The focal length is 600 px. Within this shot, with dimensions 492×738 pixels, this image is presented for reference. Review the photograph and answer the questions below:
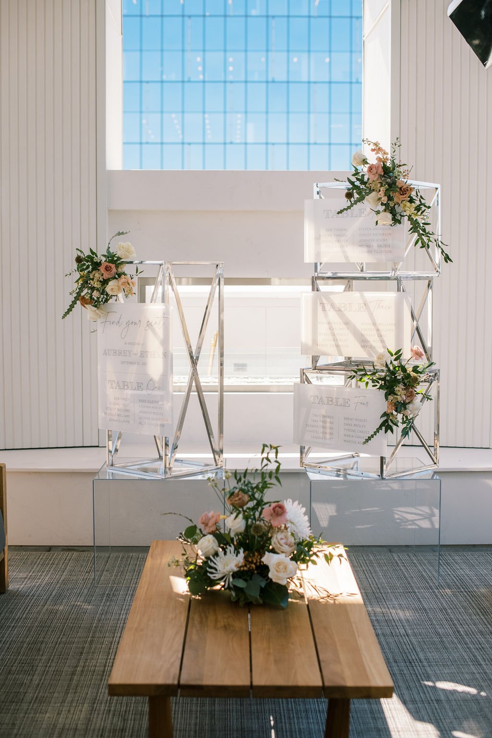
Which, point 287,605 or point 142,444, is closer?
point 287,605

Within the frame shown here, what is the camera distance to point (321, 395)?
10.7 ft

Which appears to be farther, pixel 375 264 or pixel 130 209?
pixel 130 209

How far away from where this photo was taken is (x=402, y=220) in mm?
3133

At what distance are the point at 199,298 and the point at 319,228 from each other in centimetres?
145

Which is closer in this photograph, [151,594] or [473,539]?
[151,594]

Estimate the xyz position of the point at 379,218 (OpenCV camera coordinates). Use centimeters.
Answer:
(68, -76, 306)

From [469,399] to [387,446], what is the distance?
30.5 inches

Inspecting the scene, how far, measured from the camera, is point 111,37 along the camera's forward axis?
4.38 metres

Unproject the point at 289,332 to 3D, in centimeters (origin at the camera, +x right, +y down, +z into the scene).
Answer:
(33, -28, 459)

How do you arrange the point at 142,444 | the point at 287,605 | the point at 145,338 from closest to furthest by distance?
1. the point at 287,605
2. the point at 145,338
3. the point at 142,444

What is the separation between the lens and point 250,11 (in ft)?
15.8

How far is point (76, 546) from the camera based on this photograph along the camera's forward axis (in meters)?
3.74

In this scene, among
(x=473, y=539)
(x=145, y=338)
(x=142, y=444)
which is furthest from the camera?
(x=142, y=444)

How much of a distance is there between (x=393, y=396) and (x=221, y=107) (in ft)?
10.4

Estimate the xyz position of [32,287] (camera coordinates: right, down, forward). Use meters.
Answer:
(-1.50, -0.58, 4.24)

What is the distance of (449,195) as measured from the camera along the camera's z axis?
4.26m

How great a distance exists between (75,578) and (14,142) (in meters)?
2.93

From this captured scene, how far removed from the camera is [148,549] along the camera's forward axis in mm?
3367

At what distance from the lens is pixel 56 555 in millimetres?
3600

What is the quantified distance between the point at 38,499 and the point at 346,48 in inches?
161

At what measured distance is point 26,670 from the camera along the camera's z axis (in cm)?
242

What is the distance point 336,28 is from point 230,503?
13.6ft
